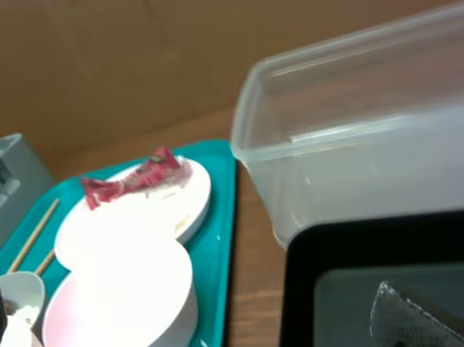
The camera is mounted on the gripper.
* **the red snack wrapper horizontal side vs hand:** Left
* **the teal tray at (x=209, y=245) L/R of the fingertips:** Right
* **fingers to the red snack wrapper forward along the gripper's pointing direction:** 31.9 cm
* **fingers to the teal tray forward along the gripper's pointing direction:** 22.3 cm
